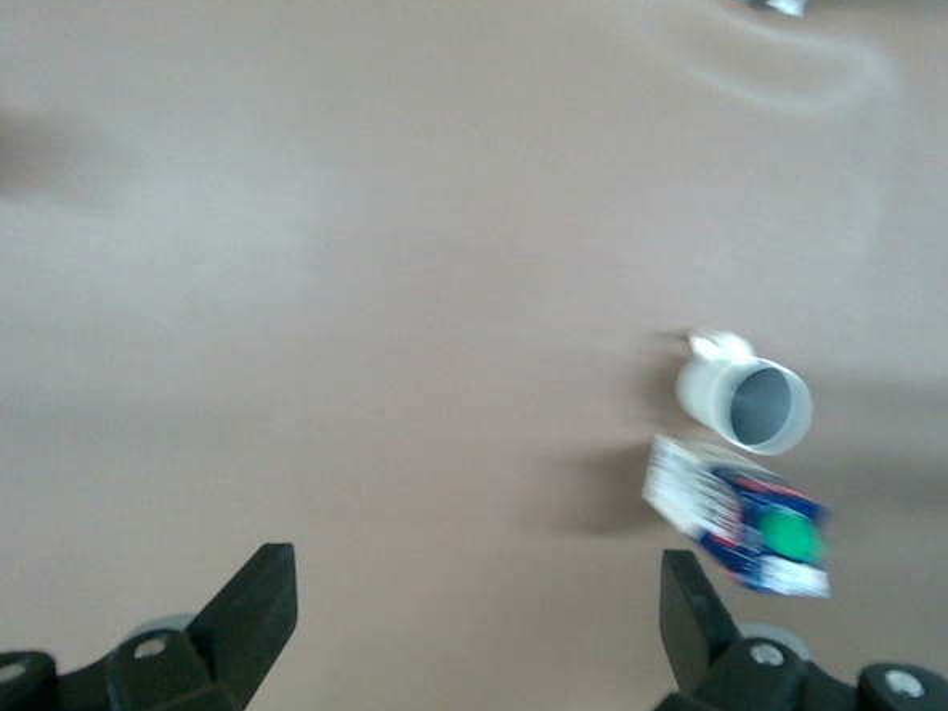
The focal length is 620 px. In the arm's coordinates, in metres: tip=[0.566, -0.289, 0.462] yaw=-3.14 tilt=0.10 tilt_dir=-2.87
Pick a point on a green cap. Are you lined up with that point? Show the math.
Green cap: at (790, 535)
Where the gripper would land: (463, 383)
Error right in the image: about 0.236 m
Error up in the image: about -0.096 m
Image right, in the arm's axes = (cos(yaw), sin(yaw)) = (cos(-3.14), sin(-3.14)) = (-1.000, -0.002)
Image up, in the arm's axes = (-sin(yaw), cos(yaw)) = (0.002, -1.000)
Move = error right * image right + error up * image up = 0.236 * (-1.000, -0.002) + (-0.096) * (0.002, -1.000) = (-0.236, 0.096) m
Goal = tip + move = (0.566, -0.289) + (-0.236, 0.096) = (0.330, -0.193) m
Length of the move = sqrt((-0.236)^2 + 0.096^2) = 0.255 m
Lined up (within 0.02 m)? 0.255 >= 0.02, so no
